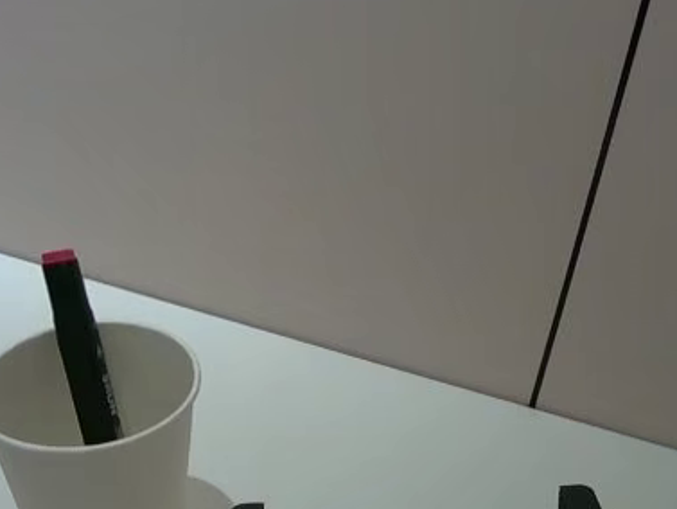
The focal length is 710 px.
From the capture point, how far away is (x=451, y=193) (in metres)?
0.442

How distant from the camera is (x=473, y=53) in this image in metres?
0.401

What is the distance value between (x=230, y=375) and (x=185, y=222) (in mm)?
118

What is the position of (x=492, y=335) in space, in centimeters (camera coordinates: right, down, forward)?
(10.5, 5.5, 47.3)

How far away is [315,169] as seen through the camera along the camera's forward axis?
471 millimetres

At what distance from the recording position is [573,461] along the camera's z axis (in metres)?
0.441

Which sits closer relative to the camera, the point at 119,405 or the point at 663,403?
the point at 119,405

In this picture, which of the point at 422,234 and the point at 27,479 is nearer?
the point at 27,479

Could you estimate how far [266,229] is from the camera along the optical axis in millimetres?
506

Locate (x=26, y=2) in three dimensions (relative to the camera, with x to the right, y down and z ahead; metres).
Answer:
(-0.206, -0.166, 0.498)

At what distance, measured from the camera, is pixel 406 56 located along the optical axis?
41.6 centimetres

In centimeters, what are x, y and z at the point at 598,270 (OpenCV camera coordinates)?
(16.1, 1.0, 42.5)

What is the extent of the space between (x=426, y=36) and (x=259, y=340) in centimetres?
25.1

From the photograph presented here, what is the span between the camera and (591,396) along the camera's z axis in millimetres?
464

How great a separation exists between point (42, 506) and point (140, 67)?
30.3cm

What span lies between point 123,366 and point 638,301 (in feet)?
0.984

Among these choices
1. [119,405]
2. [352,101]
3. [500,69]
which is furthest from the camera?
[352,101]

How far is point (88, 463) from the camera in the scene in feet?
0.871

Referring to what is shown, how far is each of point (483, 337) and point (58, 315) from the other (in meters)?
0.273

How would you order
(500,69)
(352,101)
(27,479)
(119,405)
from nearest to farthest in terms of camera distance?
(27,479)
(119,405)
(500,69)
(352,101)

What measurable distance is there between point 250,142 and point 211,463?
20.7 cm

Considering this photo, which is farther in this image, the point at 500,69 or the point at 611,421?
the point at 611,421

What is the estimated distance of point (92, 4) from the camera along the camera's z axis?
48.0cm
